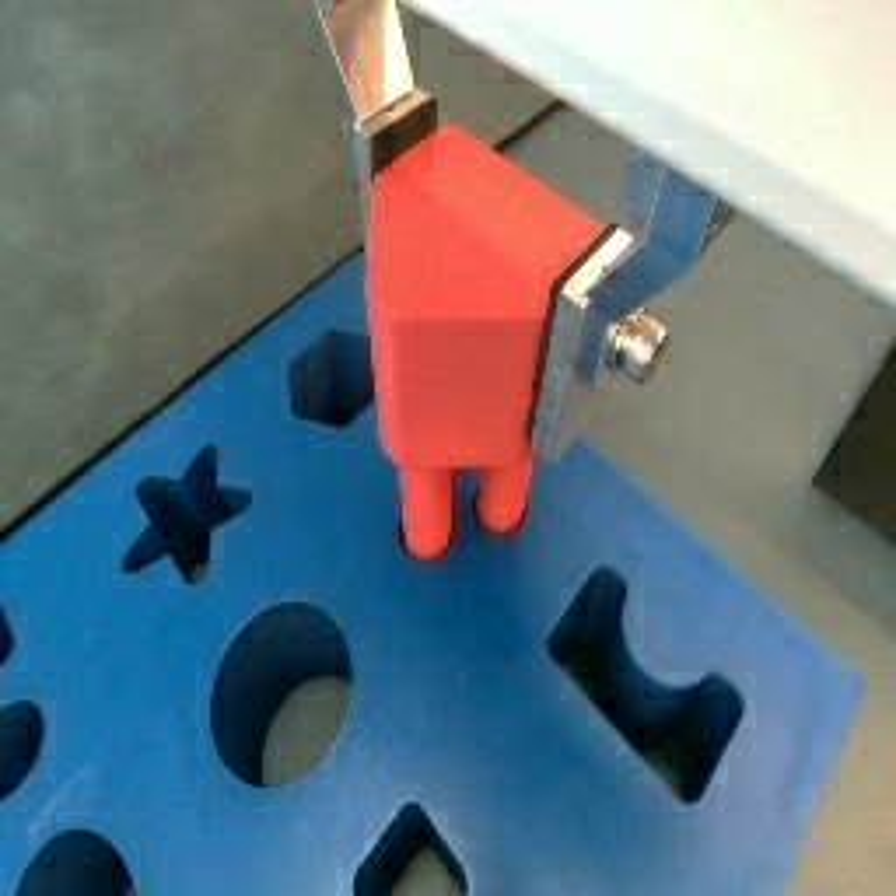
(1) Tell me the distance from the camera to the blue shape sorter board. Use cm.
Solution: 20.1
